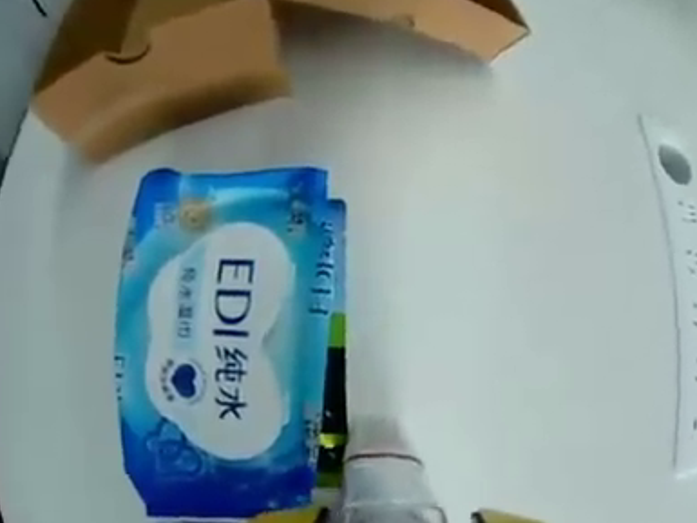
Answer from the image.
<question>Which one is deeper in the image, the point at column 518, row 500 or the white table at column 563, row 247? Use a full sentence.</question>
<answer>Measured from the camera, the farther of the white table at column 563, row 247 and the point at column 518, row 500 is the white table at column 563, row 247.</answer>
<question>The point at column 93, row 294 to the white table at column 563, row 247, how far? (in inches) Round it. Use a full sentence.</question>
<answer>Between the point at column 93, row 294 and the white table at column 563, row 247, the distance is 12in.</answer>
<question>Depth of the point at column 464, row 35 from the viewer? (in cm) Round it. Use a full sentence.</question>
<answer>Seen from the camera, the point at column 464, row 35 lies at a depth of 20cm.</answer>
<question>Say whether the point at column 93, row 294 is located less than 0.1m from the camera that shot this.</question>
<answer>Nope</answer>
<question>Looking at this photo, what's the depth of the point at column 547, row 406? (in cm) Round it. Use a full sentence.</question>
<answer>The estimated depth of the point at column 547, row 406 from the camera is 19cm.</answer>
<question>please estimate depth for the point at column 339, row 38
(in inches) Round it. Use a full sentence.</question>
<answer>From where the picture was taken, the point at column 339, row 38 is about 10in away.</answer>
